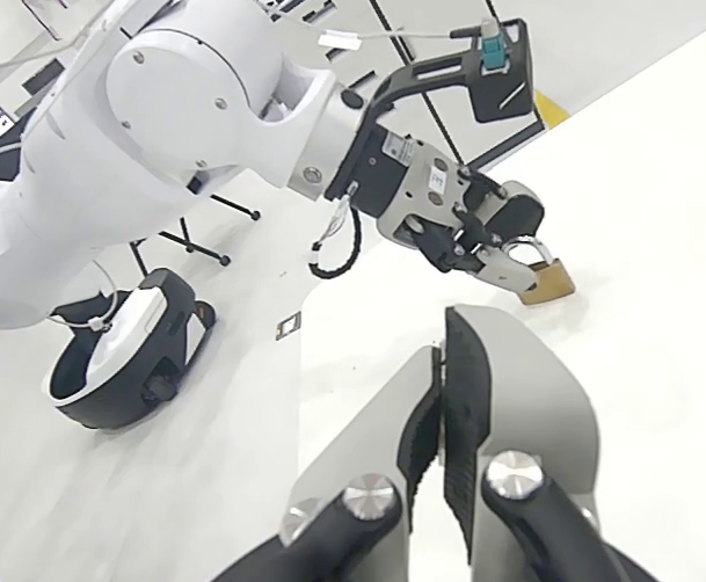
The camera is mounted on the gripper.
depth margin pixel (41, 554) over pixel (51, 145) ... 1.72 m.
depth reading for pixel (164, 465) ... 2.03 m.
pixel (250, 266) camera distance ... 2.88 m.
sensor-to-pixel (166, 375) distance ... 2.38 m.
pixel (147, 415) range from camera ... 2.40 m.
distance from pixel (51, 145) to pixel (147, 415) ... 2.23 m.
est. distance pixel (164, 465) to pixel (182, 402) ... 0.32 m.
